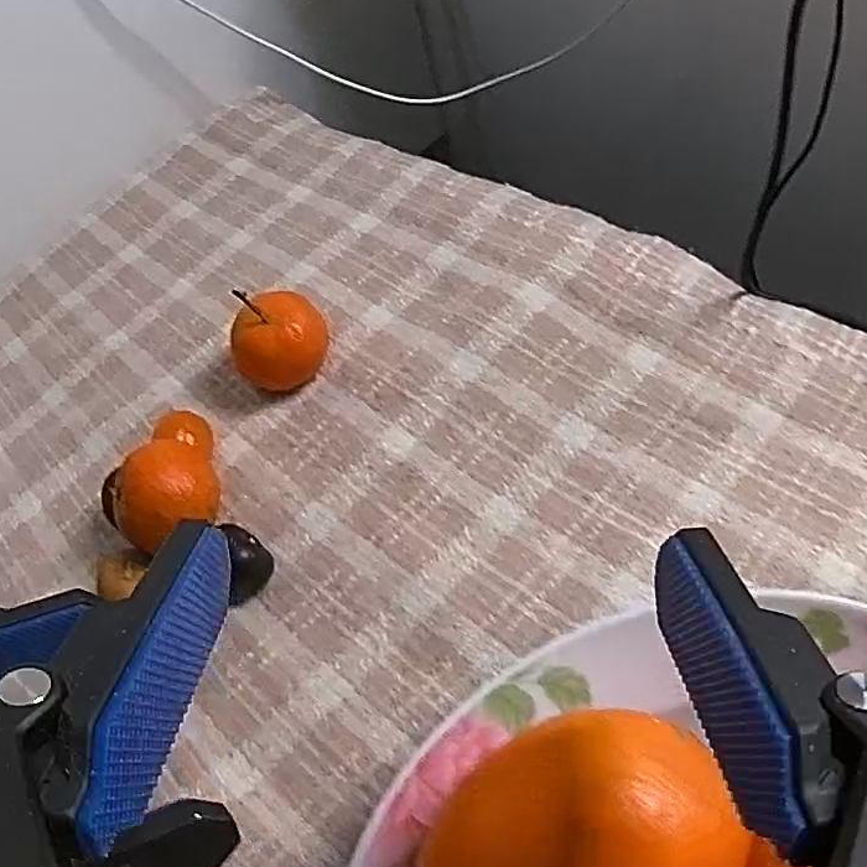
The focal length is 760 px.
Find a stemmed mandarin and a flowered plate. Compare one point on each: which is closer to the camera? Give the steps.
Stemmed mandarin: pixel (281, 339), depth ≈ 27.0 cm
Flowered plate: pixel (494, 711), depth ≈ 16.5 cm
Depths: 16.5 < 27.0
Closer to the camera: flowered plate
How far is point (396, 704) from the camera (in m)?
0.199
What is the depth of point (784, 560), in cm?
20.2
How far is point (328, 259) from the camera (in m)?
0.329
